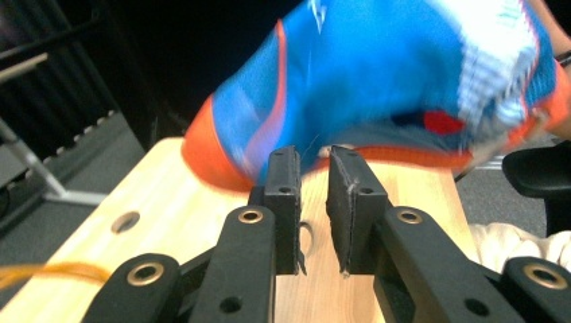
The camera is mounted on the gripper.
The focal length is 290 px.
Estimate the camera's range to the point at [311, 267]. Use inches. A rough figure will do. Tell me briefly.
The point at [311, 267] appears at a camera distance of 14 in.

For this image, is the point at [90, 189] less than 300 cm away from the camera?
Yes.

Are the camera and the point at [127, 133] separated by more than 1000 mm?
Yes.

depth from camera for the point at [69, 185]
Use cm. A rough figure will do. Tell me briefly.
Seen from the camera, the point at [69, 185] lies at a depth of 175 cm.

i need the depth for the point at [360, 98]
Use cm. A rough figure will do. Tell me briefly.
Measured from the camera, the point at [360, 98] is 12 cm away.

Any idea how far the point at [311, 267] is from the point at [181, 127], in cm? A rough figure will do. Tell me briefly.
The distance of the point at [311, 267] from the point at [181, 127] is about 147 cm.

